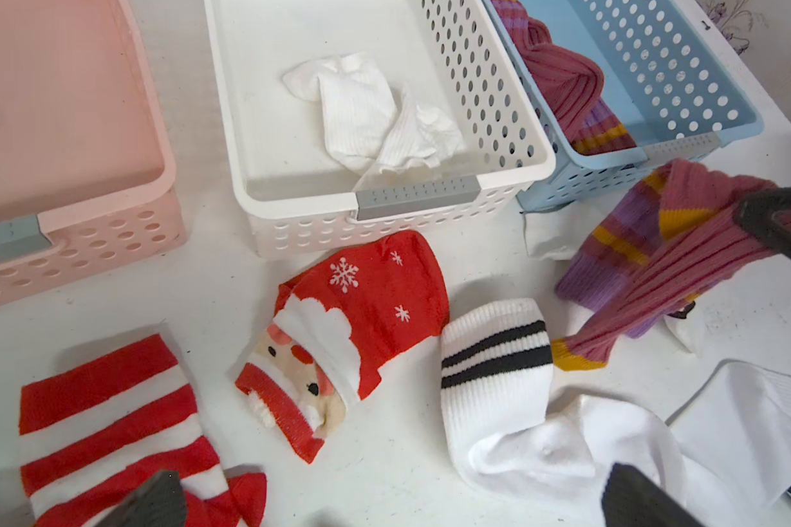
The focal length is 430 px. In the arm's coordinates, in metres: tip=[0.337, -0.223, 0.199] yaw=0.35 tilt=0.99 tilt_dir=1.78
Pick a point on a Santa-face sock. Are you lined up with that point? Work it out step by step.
Santa-face sock: pixel (364, 305)
Going straight down, the gripper lands at: (332, 496)
Gap right in the picture ~ 0.013 m
Gap up in the picture ~ 0.107 m
Picture right, in the arm's axes = (cos(yaw), sin(yaw)) = (cos(0.35), sin(0.35)) = (0.939, 0.343)
Picture up, in the arm's axes = (-sin(yaw), cos(yaw)) = (-0.343, 0.939)
Move = gap right * picture right + gap up * picture up = 0.013 * (0.939, 0.343) + 0.107 * (-0.343, 0.939) = (-0.024, 0.105) m
Target = tip + move = (0.337, -0.223) + (-0.024, 0.105) = (0.313, -0.118) m
Length of the move = sqrt((-0.024)**2 + 0.105**2) = 0.108 m
Lined up (within 0.02 m)? 0.108 >= 0.02, so no
